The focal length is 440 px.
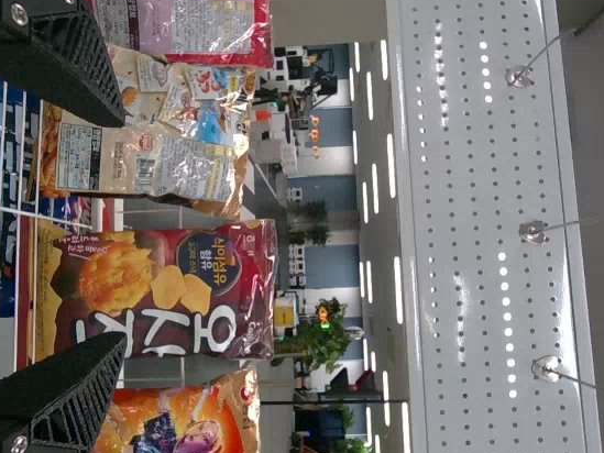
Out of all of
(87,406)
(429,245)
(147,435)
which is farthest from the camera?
(429,245)

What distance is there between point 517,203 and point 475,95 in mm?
130

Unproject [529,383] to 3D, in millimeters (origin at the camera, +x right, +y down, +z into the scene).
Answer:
(239, 166, 456)

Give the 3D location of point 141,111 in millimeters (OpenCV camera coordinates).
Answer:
(-154, -111, 413)

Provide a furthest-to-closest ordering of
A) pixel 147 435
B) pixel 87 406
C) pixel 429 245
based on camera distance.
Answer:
1. pixel 429 245
2. pixel 147 435
3. pixel 87 406

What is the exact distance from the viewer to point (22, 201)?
1.413 ft

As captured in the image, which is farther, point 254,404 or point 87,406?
point 254,404

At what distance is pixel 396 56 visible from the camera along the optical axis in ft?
1.610

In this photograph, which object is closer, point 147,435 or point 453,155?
point 147,435

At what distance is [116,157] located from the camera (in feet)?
1.339

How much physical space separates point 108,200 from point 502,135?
0.456 m

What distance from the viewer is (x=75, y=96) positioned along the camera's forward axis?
13.7 cm

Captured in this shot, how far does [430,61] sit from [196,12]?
0.265 m

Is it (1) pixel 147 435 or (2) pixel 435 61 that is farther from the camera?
(2) pixel 435 61

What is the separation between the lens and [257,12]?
0.500 meters

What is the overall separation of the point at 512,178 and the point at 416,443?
0.302 meters

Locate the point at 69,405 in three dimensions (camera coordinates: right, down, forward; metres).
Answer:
(-0.053, 0.041, 0.097)

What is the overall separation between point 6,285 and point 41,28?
38.9cm

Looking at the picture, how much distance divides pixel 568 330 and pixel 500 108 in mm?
252

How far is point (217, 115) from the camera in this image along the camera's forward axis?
457 mm

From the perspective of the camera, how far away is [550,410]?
0.450 m

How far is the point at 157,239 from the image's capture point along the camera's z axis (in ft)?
1.379

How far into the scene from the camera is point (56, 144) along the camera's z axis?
0.388 metres
